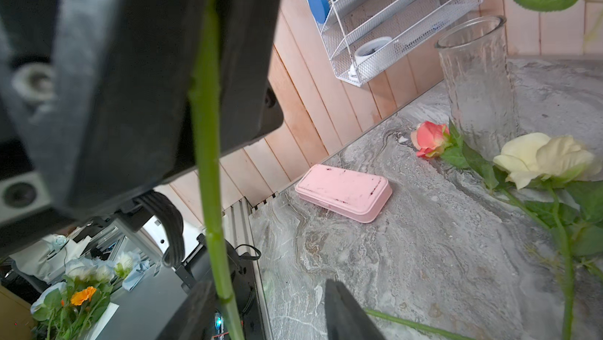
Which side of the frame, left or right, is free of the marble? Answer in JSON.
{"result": "left"}
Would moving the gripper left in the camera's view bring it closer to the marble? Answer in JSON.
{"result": "no"}
